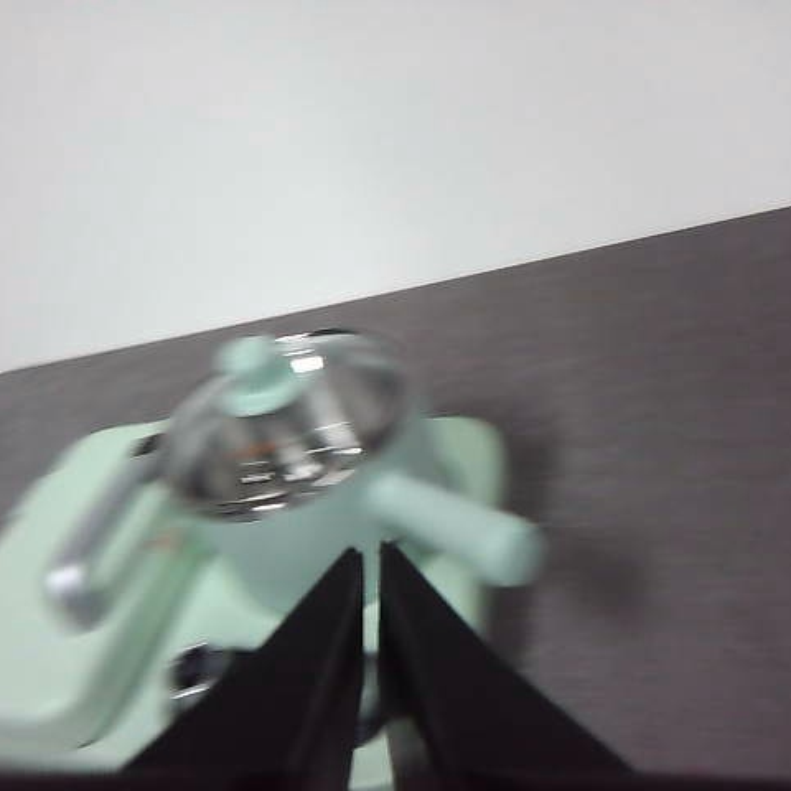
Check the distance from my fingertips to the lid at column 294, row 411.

290 mm

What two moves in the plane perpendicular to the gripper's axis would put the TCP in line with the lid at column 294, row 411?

41 mm left; 85 mm down

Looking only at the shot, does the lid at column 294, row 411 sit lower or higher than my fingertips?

higher

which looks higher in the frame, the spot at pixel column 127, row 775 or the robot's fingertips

the robot's fingertips

